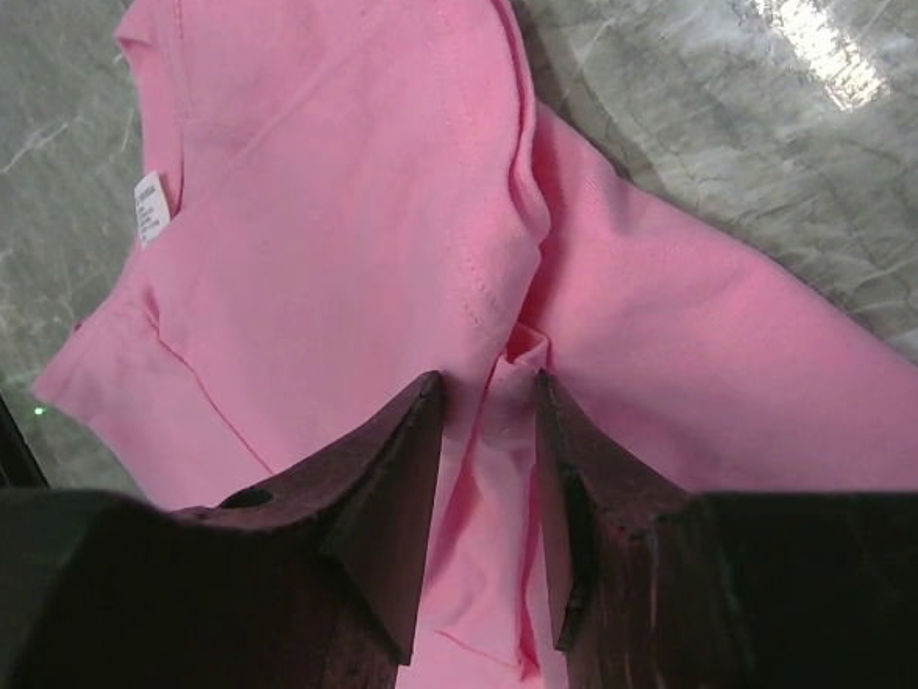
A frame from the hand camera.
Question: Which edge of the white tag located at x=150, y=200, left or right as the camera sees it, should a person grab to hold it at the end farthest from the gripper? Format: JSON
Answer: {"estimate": "left"}

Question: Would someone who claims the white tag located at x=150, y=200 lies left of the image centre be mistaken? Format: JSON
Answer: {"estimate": "no"}

